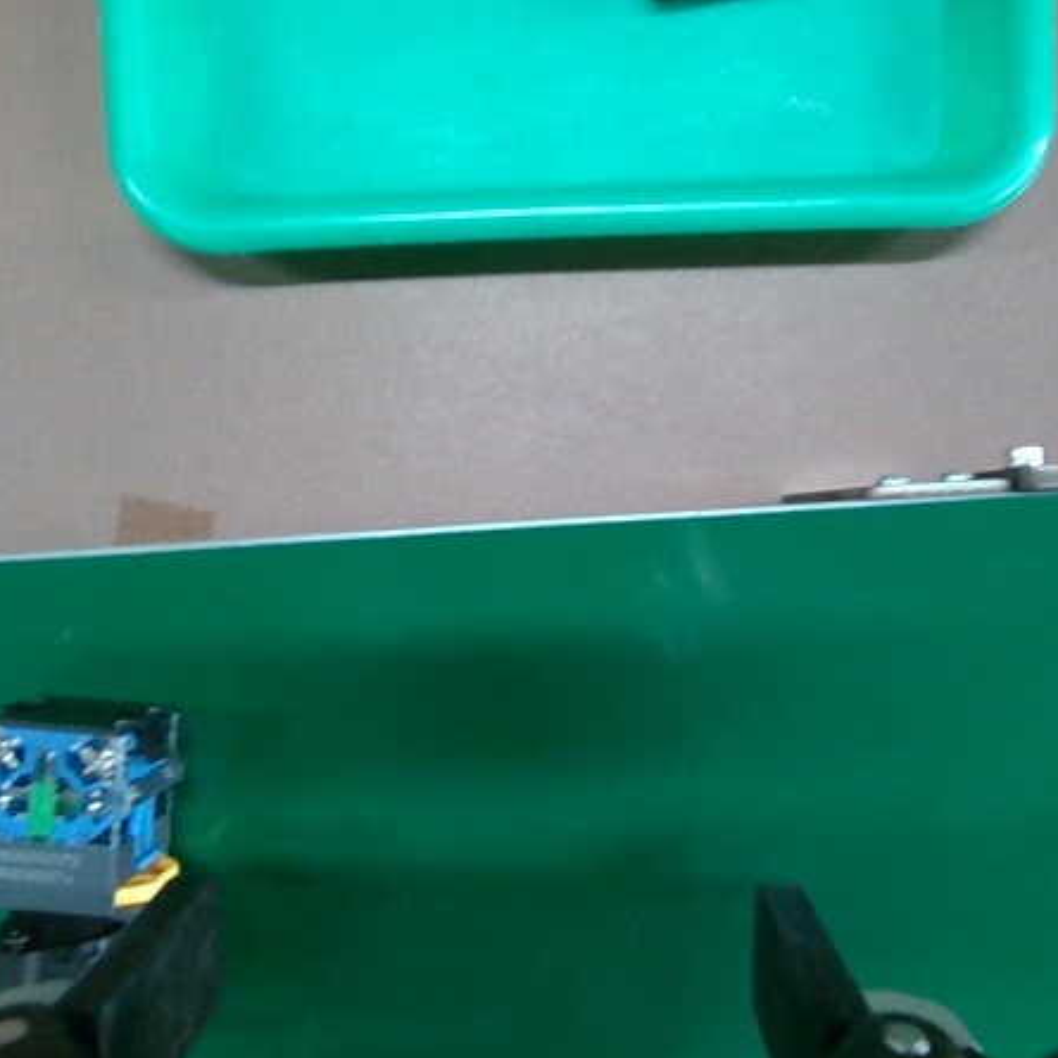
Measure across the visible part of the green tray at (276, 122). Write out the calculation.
True span ≈ 25.2 cm
Edges: (110, 124), (1052, 124)
Span in the image = 1052 - 110 = 942 px
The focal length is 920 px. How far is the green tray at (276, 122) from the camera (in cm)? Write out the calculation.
Depth = focal length * true span / span in the image = 920 * 25.2 / 942 = 24.6 cm
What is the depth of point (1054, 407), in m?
0.271
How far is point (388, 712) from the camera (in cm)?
20.8
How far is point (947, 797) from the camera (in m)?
0.210
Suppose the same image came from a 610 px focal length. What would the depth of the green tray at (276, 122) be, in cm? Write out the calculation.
Depth = focal length * true span / span in the image = 610 * 25.2 / 942 = 16.3 cm
